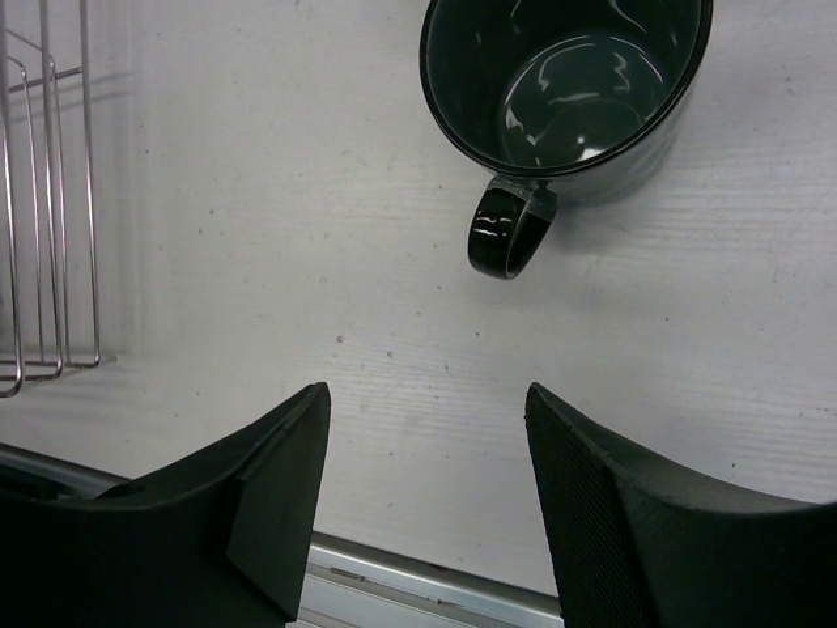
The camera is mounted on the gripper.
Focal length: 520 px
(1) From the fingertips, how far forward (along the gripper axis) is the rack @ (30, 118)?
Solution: 28.6 centimeters
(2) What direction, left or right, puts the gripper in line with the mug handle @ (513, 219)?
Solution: right
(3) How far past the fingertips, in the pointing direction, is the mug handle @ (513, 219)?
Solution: 5.6 centimeters
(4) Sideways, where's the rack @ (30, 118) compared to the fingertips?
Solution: 30.4 centimeters left
